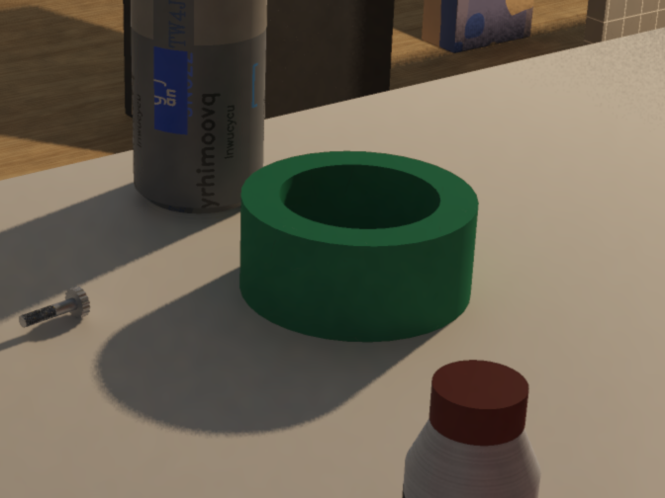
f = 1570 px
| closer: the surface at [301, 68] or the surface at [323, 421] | surface at [323, 421] |
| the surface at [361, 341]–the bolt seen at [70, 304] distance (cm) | 13 |
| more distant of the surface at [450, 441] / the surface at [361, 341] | surface at [361, 341] |
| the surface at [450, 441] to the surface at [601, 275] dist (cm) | 32 |
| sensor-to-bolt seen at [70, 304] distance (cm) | 71 |
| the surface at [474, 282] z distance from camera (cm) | 77 |
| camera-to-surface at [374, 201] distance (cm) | 78 |
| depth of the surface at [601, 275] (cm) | 78 |
